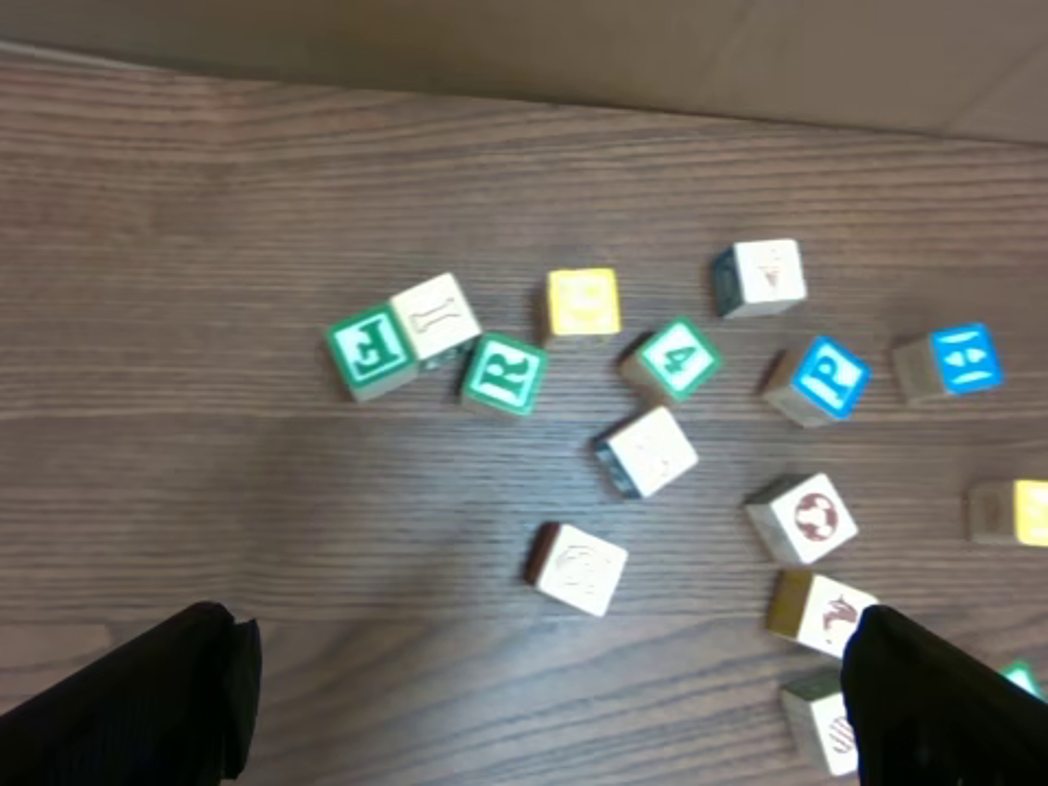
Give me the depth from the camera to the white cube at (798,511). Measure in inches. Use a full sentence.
Relative to the camera, the white cube at (798,511) sits at a depth of 12.1 inches.
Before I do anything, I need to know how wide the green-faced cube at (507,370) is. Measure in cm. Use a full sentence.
The real-world width of the green-faced cube at (507,370) is close to 3.0 centimeters.
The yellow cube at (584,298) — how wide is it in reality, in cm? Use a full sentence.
The real width of the yellow cube at (584,298) is roughly 3.1 centimeters.
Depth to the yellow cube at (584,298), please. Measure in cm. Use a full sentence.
In camera coordinates, the yellow cube at (584,298) has a depth of 31.1 centimeters.
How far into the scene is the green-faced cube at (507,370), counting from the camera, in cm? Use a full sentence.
The range from the camera to the green-faced cube at (507,370) is 30.2 centimeters.
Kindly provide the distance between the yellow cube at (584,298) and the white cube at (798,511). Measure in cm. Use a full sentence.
A straight line from the yellow cube at (584,298) to the white cube at (798,511) would be 13.2 centimeters long.
